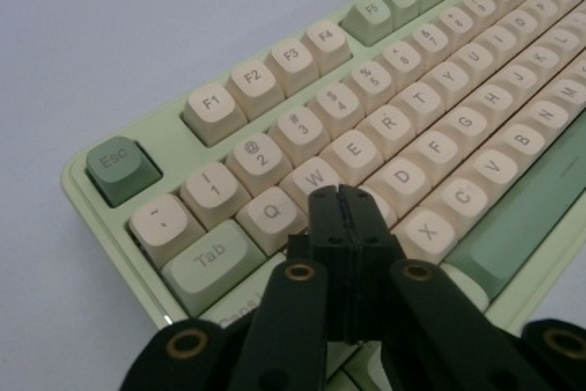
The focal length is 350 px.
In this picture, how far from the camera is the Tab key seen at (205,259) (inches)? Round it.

About 4 in

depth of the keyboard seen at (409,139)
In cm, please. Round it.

About 13 cm

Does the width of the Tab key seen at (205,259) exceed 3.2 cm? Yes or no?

No

